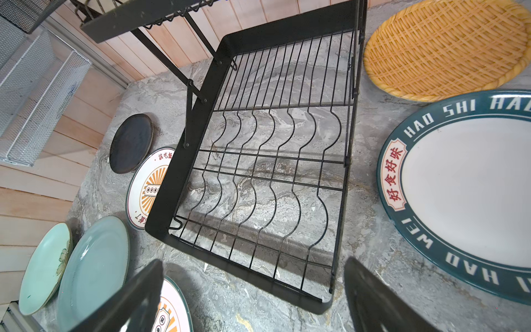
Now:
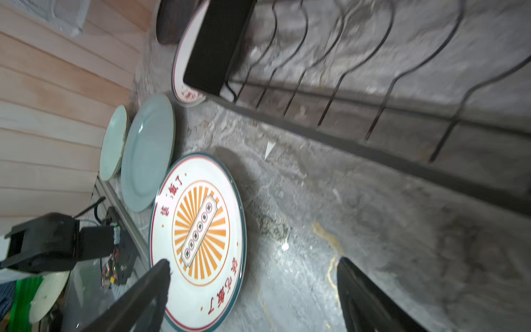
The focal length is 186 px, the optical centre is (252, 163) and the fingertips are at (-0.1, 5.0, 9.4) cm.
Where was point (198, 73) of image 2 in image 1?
[156, 219]
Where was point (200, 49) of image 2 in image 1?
[159, 198]
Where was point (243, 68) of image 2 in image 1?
[186, 202]
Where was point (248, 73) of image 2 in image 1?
[190, 207]
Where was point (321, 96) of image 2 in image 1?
[231, 234]
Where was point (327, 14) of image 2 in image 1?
[232, 179]
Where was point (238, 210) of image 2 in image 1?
[187, 317]
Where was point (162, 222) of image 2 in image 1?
out of view
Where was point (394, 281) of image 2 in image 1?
out of view
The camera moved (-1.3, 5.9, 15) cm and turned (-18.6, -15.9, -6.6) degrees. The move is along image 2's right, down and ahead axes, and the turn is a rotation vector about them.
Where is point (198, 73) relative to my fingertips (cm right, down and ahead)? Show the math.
Same point in image 1: (156, 219)
Lens distortion: small, but non-square pixels can throw off triangulation
Depth ≈ 20.6 cm
Right of the camera ≈ -5.9 cm
Down from the camera ≈ -9.3 cm
Offset = (right, down, depth) - fingertips = (-5.9, -9.3, 20.6) - (-0.1, 5.0, 9.4) = (-5.8, -14.3, 11.2) cm
Would the fingertips close on that exact spot? no
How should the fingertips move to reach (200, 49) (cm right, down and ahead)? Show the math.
Same point in image 1: (159, 198)
Lens distortion: small, but non-square pixels can throw off triangulation
Depth ≈ 19.9 cm
Right of the camera ≈ -5.6 cm
Down from the camera ≈ -11.4 cm
Offset = (right, down, depth) - fingertips = (-5.6, -11.4, 19.9) - (-0.1, 5.0, 9.4) = (-5.5, -16.4, 10.5) cm
Would the fingertips close on that exact spot? no
